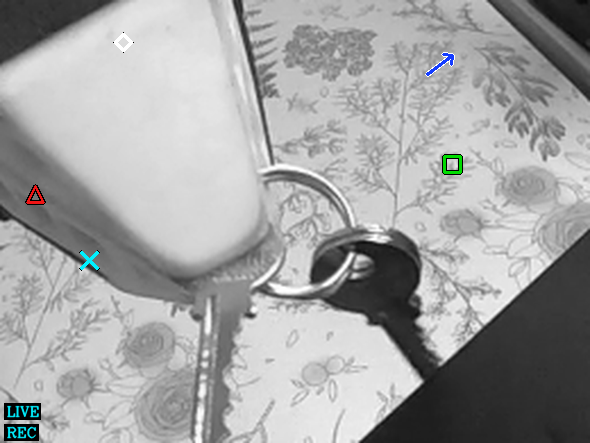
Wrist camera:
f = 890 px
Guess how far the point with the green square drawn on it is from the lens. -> 18.3 inches.
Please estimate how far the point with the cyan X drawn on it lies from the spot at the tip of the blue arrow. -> 16.3 inches.
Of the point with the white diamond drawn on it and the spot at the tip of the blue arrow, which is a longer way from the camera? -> The spot at the tip of the blue arrow.
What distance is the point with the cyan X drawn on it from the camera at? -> 5.9 inches.
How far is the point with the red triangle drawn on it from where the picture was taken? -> 5.4 inches.
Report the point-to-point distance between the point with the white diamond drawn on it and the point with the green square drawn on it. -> 14.2 inches.
